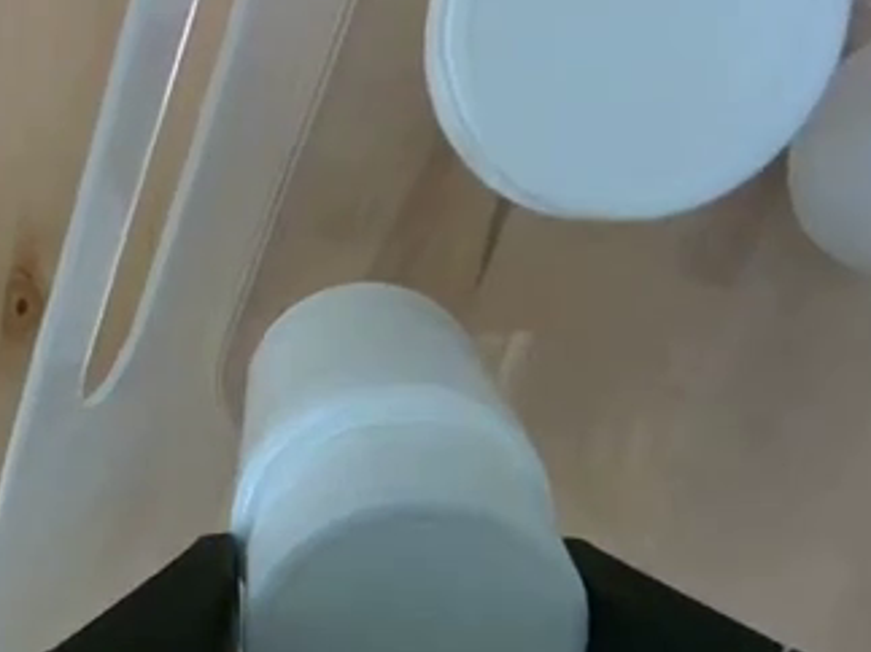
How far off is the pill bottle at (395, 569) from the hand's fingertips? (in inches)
Approximately 0.9 in.

